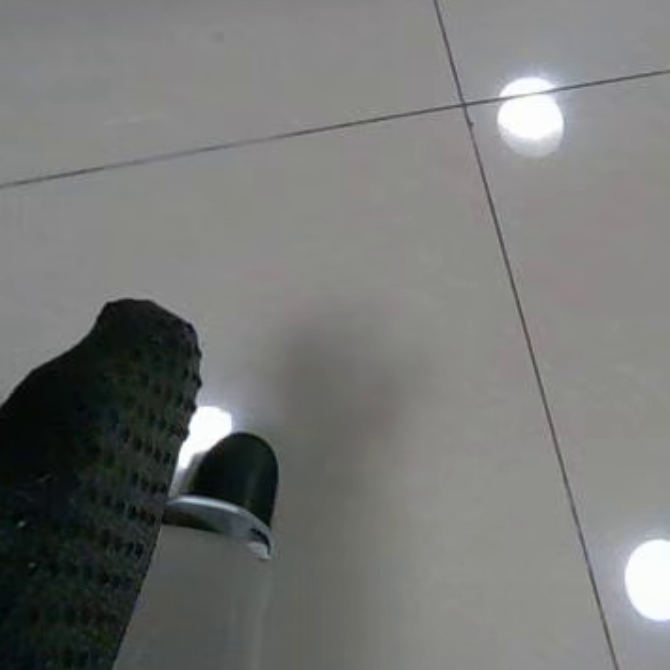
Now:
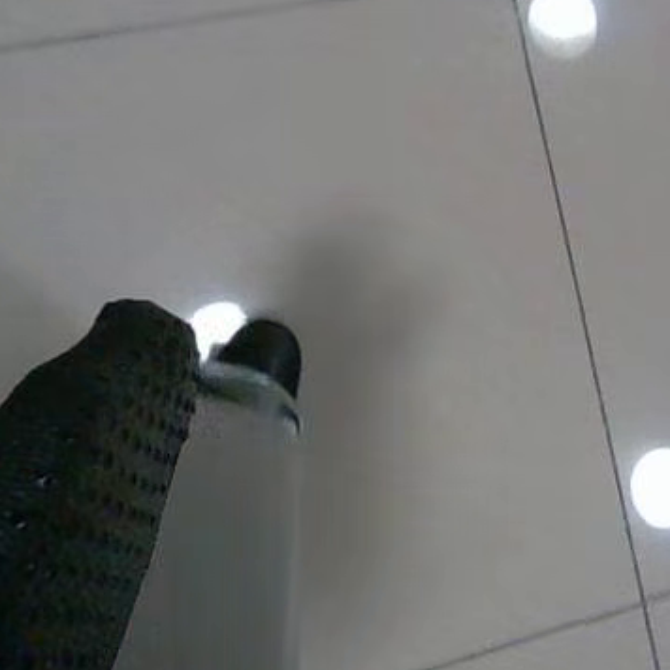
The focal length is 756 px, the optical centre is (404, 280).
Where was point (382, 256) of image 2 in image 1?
[355, 368]
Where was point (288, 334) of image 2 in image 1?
[265, 447]
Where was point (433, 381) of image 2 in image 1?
[408, 488]
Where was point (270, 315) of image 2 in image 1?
[248, 426]
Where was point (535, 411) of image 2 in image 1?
[508, 514]
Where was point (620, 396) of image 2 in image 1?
[590, 495]
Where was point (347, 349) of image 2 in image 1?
[323, 459]
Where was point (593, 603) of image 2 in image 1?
out of view
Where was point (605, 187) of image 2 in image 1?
[563, 294]
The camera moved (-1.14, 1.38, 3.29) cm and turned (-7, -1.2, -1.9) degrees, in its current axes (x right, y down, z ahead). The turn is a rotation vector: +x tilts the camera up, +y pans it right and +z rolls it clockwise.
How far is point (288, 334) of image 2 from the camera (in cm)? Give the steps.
Match in image 1: (265, 447)
Lens distortion: small
Without the rotation = (265, 447) rotated by (7, 1.2, 1.9) degrees = (280, 348)
Disparity in y = 348 − 334 = 14 px
Pixels from centre = 348 − 280 = 68 px
Depth = (focal length × move down − pixels from centre × move ahead) / disparity = (756 × 1.38 − 68 × 3.29) / 14 = (1043.28 − 223.72) / 14 = 819.56 / 14 = 58.5 cm
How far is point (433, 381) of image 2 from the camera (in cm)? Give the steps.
Match in image 1: (408, 488)
Lens distortion: small
Without the rotation = (408, 488) rotated by (7, 1.2, 1.9) degrees = (418, 392)
Disparity in x = 418 − 433 = -15 px
Pixels from centre = 418 − 404 = 14 px
Depth = (focal length × move right − pixels from centre × move ahead) / disparity = (756 × (-1.14) − 14 × 3.29) / (-15) = (-861.84 − 46.06) / (-15) = -907.9 / (-15) = 60.5 cm
